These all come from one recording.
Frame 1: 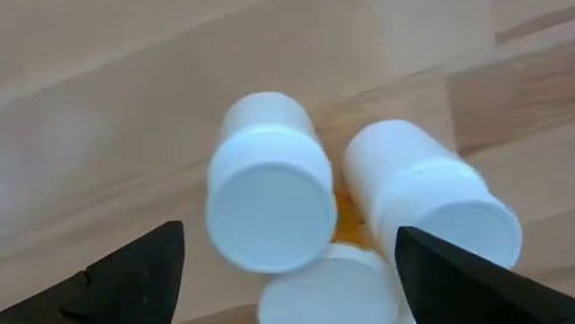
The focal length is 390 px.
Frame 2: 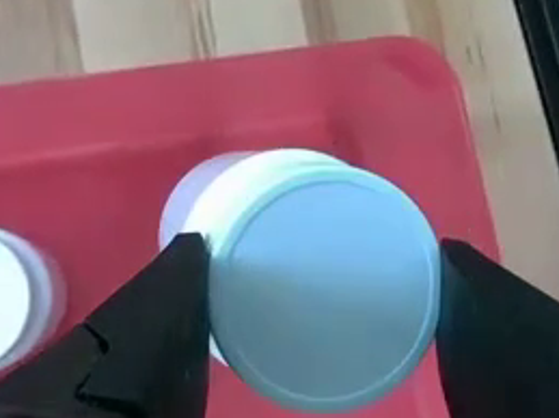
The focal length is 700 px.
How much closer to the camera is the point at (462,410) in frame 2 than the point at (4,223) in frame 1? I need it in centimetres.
8.1
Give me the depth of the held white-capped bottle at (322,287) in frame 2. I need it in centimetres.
9.9
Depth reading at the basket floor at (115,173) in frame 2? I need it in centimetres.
25.5
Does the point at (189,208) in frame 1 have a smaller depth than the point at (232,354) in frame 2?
no
